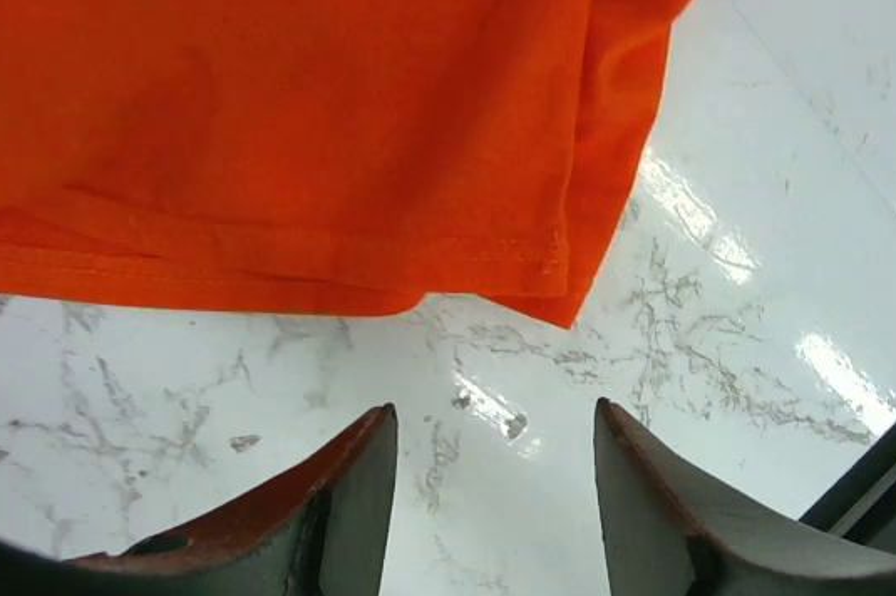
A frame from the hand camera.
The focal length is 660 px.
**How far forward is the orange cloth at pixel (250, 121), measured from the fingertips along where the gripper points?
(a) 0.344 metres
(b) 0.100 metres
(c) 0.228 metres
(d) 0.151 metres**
(b) 0.100 metres

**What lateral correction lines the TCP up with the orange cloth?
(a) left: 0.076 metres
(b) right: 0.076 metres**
(a) left: 0.076 metres

